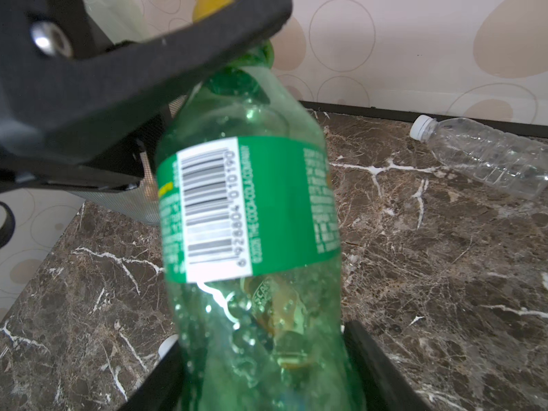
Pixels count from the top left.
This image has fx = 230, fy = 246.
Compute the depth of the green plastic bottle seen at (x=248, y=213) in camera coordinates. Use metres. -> The depth is 0.056 metres.
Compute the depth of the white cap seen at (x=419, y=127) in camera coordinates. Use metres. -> The depth is 0.327 metres.
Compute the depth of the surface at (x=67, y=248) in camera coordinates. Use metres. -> The depth is 0.509 metres.
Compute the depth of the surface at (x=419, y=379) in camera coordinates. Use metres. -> The depth is 0.245 metres.
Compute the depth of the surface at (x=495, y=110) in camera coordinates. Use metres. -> The depth is 0.337 metres.
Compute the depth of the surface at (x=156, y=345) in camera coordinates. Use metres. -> The depth is 0.354 metres.
